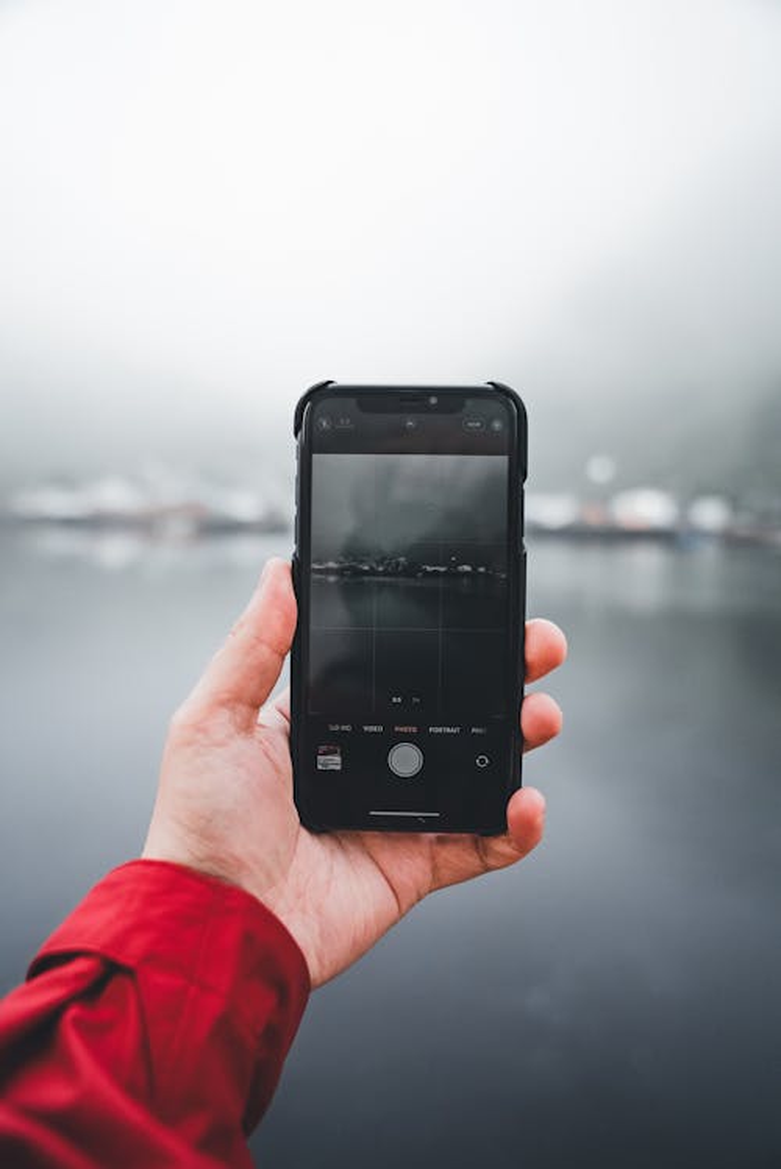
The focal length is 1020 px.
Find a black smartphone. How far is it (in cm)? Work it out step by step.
Position in the image: (410, 607)
Endpoints: (403, 829), (413, 389)
Apparent span = √((413 - 403)² + (829 - 389)²) = 440 px
True span ≈ 14.7 cm
Distance = focal length × true span / apparent span = 1020 × 14.7 / 440 = 34.1 cm
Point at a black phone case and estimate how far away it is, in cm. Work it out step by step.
Position in the image: (516, 609)
Endpoints: (397, 831), (425, 387)
Apparent span = √((425 - 397)² + (831 - 387)²) = 445 px
True span ≈ 14.8 cm
Distance = focal length × true span / apparent span = 1020 × 14.8 / 445 = 33.9 cm
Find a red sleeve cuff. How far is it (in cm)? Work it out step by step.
Position in the image: (194, 973)
Endpoints: (106, 876), (278, 1073)
Apparent span = √((278 - 106)² + (1073 - 876)²) = 262 px
True span ≈ 6.9 cm
Distance = focal length × true span / apparent span = 1020 × 6.9 / 262 = 26.9 cm
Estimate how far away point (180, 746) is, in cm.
31.9
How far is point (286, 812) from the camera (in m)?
0.327
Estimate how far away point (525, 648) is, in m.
0.341
